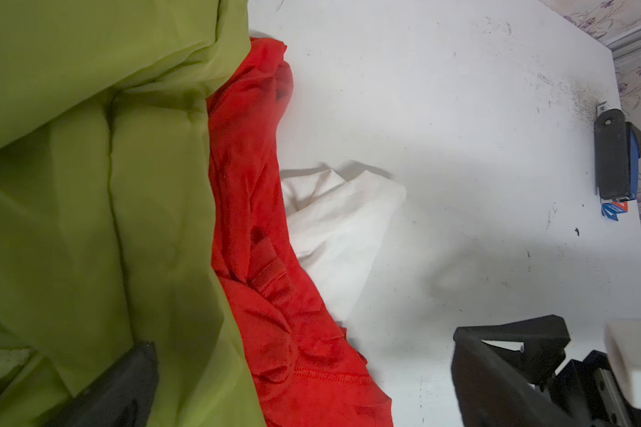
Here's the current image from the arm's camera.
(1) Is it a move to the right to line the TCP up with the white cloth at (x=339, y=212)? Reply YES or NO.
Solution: YES.
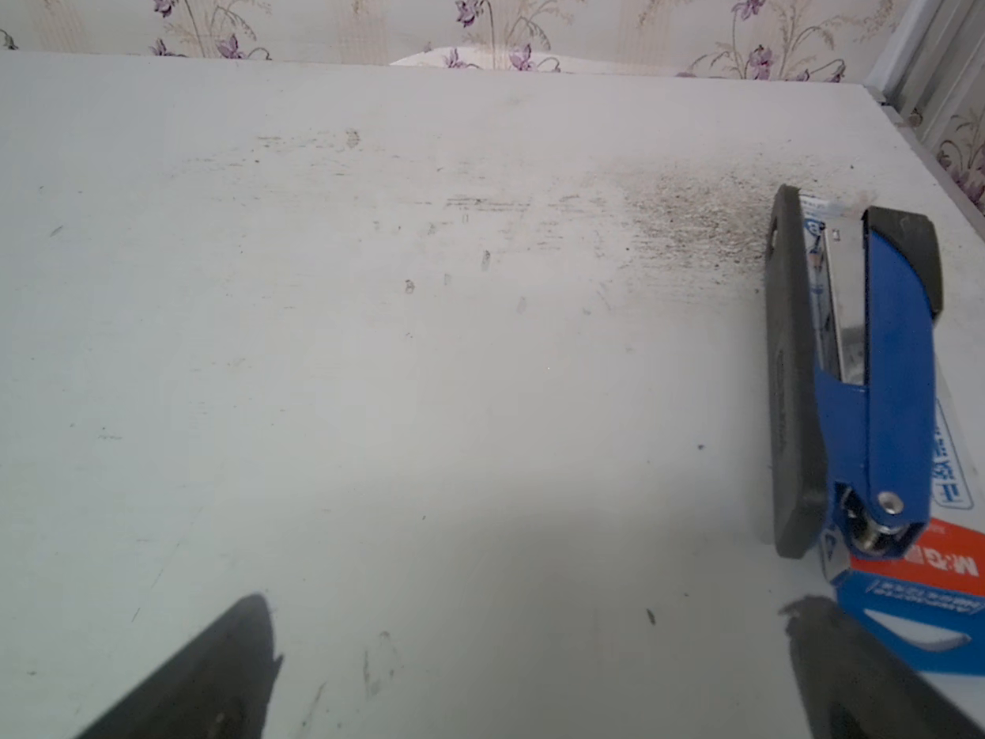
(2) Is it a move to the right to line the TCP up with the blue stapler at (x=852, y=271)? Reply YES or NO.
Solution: YES.
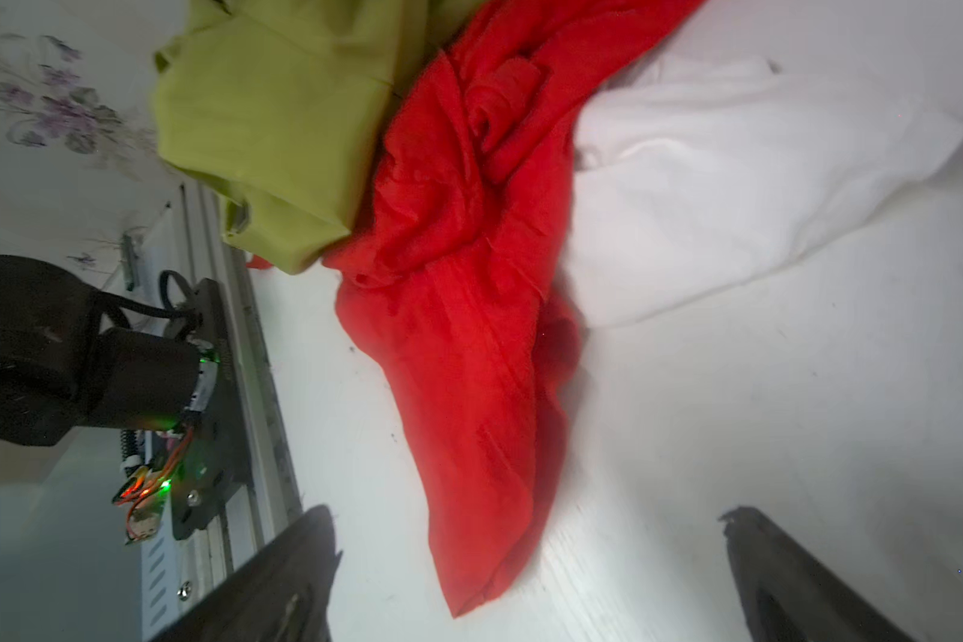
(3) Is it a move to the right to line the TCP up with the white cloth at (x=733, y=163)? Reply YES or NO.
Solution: YES.
